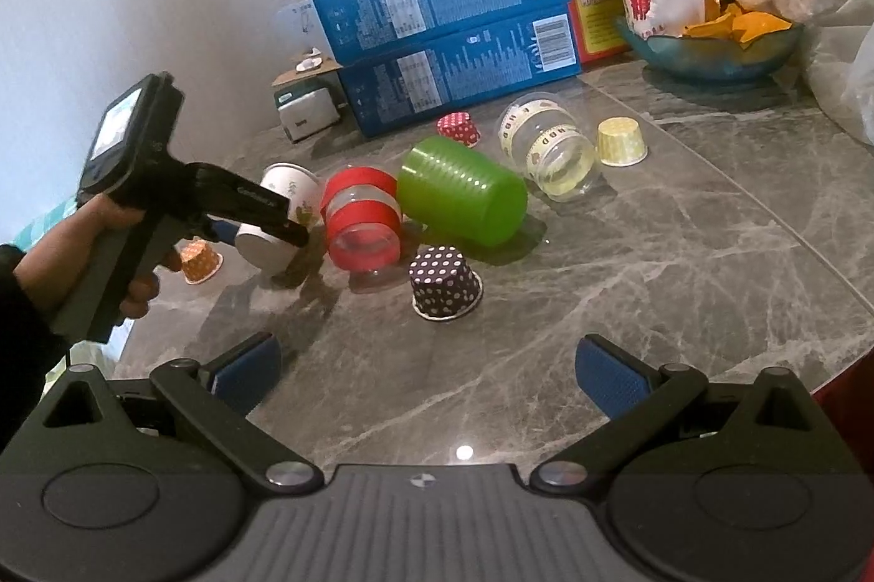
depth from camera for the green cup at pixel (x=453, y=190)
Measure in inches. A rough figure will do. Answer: 13 in
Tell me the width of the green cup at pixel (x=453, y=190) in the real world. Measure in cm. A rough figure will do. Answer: 6 cm
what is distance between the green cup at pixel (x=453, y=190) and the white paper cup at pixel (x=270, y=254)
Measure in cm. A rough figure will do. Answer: 17 cm
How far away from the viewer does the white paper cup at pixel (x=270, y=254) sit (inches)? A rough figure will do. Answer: 15 in
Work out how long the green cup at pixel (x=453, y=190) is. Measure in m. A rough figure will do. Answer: 0.10 m
